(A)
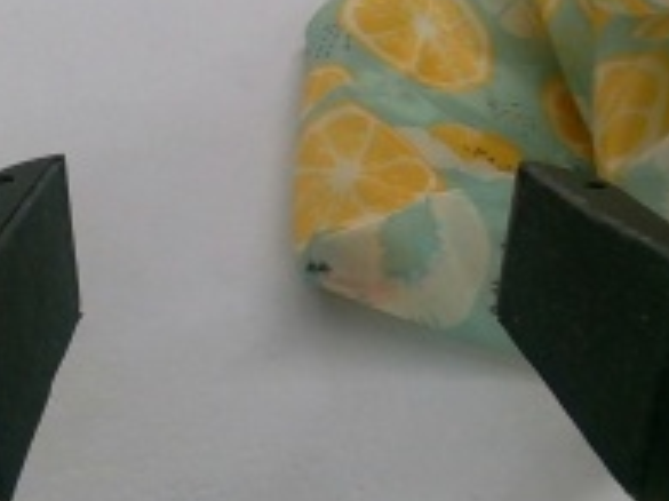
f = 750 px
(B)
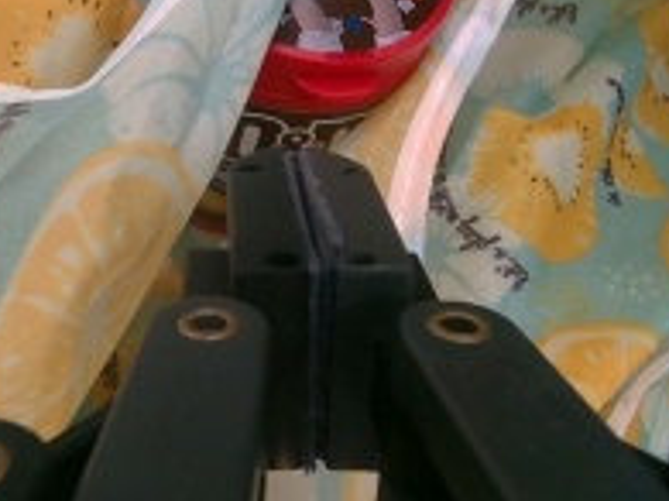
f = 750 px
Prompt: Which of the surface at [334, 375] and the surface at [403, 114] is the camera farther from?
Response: The surface at [403, 114].

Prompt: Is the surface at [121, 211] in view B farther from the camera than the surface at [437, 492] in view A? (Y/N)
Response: N.

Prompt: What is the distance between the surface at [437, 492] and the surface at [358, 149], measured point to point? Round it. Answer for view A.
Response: 3 in.

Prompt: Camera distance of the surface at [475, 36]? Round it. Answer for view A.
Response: 10 in.

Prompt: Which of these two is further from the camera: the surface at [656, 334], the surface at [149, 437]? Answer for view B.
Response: The surface at [656, 334].

